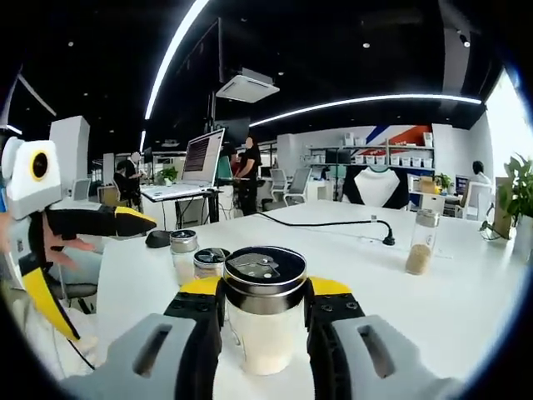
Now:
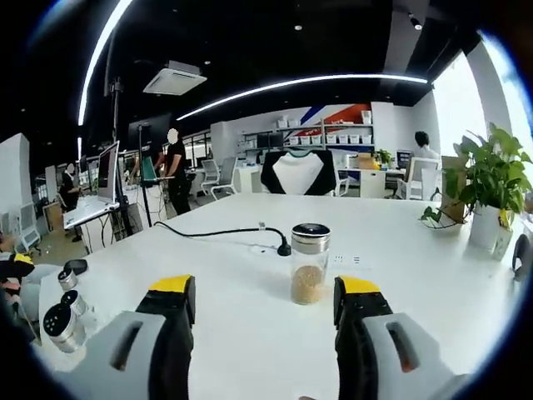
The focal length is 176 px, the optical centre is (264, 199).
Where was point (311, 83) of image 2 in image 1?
[377, 102]
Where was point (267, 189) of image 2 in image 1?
[348, 199]
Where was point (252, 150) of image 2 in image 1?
[318, 165]
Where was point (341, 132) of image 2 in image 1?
[404, 154]
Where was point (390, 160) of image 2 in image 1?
[449, 185]
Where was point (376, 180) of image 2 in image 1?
[436, 205]
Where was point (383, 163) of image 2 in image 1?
[443, 188]
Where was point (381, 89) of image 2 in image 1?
[442, 111]
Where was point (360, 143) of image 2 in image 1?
[421, 167]
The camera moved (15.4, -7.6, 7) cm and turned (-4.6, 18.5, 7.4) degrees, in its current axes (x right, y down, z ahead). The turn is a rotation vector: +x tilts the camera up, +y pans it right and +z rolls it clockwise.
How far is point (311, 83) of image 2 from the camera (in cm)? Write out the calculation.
In image 1: (377, 102)
Lens distortion: too large to triangulate
Depth: about 366.2 cm
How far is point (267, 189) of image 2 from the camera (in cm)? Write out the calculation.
In image 1: (348, 199)
Lens distortion: too large to triangulate
Depth: about 110.1 cm
